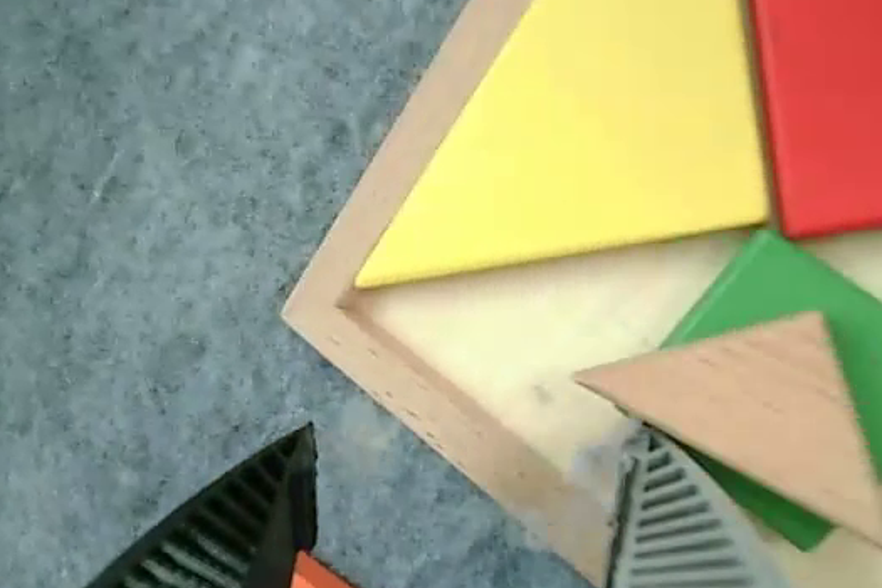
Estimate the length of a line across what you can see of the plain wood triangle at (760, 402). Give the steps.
True size ≈ 2.4 cm
Opposite edges: (728, 464), (809, 313)
Size in pixels = sqrt((809 - 728)^2 + (464 - 313)^2) = 171 px
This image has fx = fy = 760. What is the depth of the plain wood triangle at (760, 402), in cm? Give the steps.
Distance = focal length * true size / size in pixels = 760 * 2.4 / 171 = 10.7 cm
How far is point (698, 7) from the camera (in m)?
0.114
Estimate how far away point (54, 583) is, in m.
0.199
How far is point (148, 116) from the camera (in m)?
0.170
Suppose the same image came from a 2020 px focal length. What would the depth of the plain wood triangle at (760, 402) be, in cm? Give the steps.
Distance = focal length * true size / size in pixels = 2020 * 2.4 / 171 = 28.4 cm
